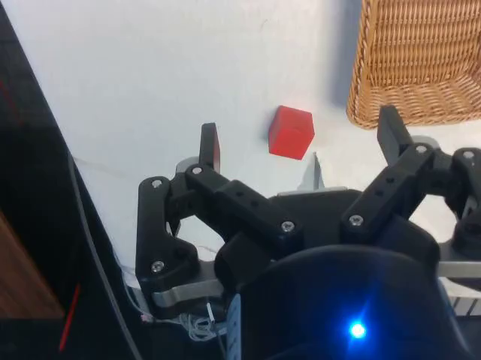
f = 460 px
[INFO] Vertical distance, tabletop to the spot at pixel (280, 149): 4.9 cm
